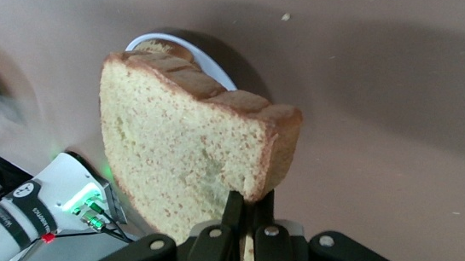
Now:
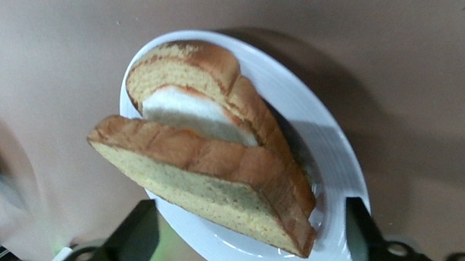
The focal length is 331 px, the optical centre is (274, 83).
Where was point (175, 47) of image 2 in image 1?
[159, 45]
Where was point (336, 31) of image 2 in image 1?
[244, 44]
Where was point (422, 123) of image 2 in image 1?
[282, 93]
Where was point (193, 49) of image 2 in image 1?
[169, 48]
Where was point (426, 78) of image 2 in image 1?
[283, 73]
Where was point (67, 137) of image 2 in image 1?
[70, 75]
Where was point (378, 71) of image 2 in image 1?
[263, 66]
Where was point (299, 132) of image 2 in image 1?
hidden
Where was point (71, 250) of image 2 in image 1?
[65, 155]
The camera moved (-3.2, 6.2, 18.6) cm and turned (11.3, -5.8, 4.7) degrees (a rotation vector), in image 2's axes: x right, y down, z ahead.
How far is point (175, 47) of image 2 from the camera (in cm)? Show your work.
In image 1: (159, 45)
Lens distortion: small
Without the rotation = (159, 45) rotated by (-11.3, 5.8, -4.7) degrees = (196, 119)
Disparity in y = 119 - 47 = 72 px
Pixels from centre = 119 - 83 = 36 px
Depth = (focal length · move down - pixels from centre · move ahead) / disparity = (331 · 6.2 - 36 · 18.6) / 72 = (2052.2 - 669.6) / 72 = 1382.6 / 72 = 19.2 cm
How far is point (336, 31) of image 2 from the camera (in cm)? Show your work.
In image 1: (244, 44)
Lens distortion: small
Without the rotation = (244, 44) rotated by (-11.3, 5.8, -4.7) degrees = (277, 111)
Disparity in y = 111 - 31 = 80 px
Pixels from centre = 111 - 83 = 28 px
Depth = (focal length · move down - pixels from centre · move ahead) / disparity = (331 · 6.2 - 28 · 18.6) / 80 = (2052.2 - 520.8) / 80 = 1531.4 / 80 = 19.1 cm
